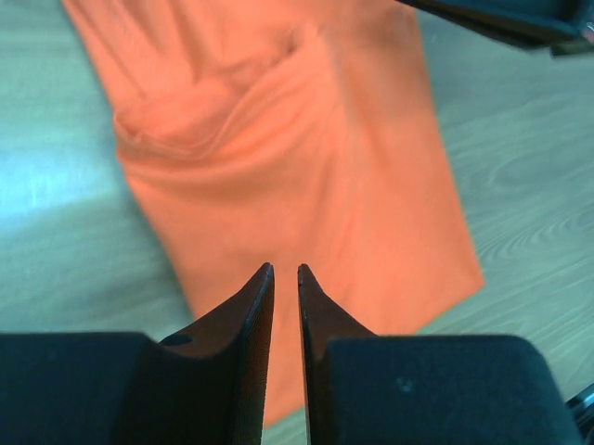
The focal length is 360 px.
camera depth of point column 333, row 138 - 0.248 m.
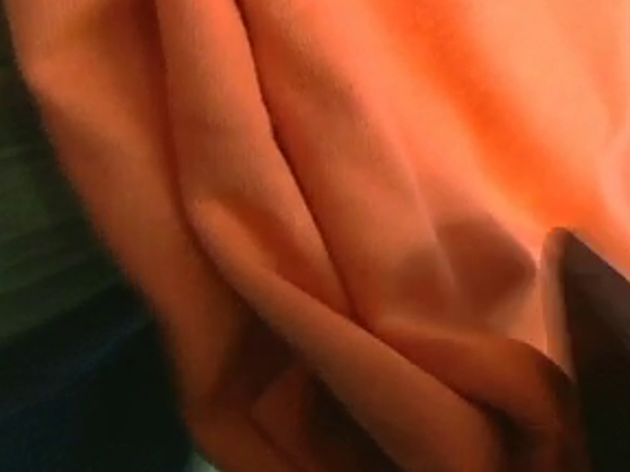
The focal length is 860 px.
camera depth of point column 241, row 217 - 0.113 m.
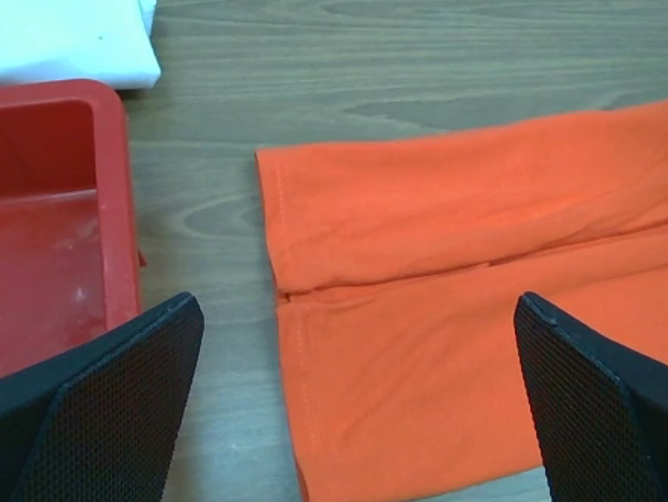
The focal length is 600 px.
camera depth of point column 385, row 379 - 0.320 m.
